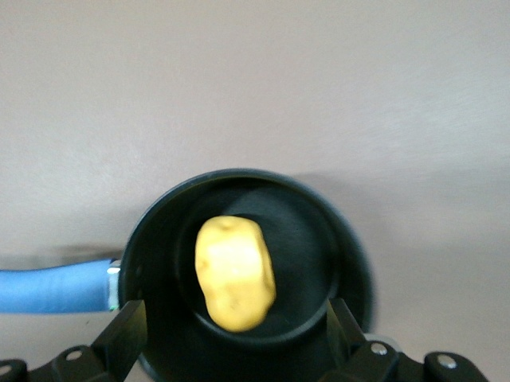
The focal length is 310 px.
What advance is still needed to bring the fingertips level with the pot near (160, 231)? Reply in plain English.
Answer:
Moving straight along its axis, the tool tip reaches the level of the pot near (160, 231) after 79 millimeters.
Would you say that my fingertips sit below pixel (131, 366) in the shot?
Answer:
No.
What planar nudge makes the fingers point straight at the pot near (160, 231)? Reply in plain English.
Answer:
To point right at the pot near (160, 231), I need to shift 63 millimeters to the left and 21 millimeters up.
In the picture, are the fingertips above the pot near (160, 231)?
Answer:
No.
